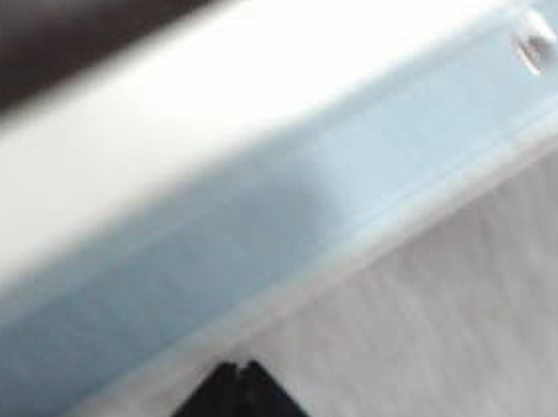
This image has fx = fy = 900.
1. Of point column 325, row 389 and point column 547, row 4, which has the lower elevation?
point column 325, row 389
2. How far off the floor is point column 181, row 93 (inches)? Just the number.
1.7
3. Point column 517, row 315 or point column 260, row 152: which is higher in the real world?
point column 260, row 152
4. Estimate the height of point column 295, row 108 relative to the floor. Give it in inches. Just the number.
1.8
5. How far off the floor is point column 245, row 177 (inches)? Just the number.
1.8
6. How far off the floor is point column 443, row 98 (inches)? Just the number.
1.8
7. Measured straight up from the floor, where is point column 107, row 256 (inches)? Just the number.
1.8
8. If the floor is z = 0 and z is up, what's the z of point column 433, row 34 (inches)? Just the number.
1.8
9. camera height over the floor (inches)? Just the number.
6.7
